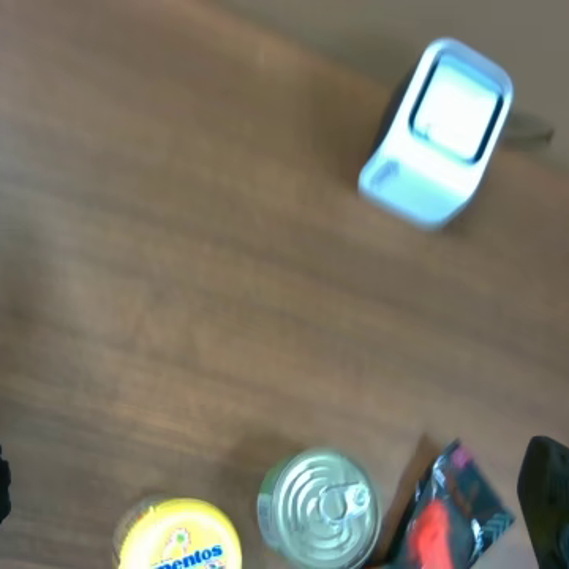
| L/R of the can at pixel column 318, row 508 w.r.t. gripper | right |
| gripper approach distance the can at pixel column 318, row 508 (centimetres) | 15.8 |
| wrist-cam vertical offset from the tool axis to the can at pixel column 318, row 508 (centimetres; use signs: + is down) | 19.6 |
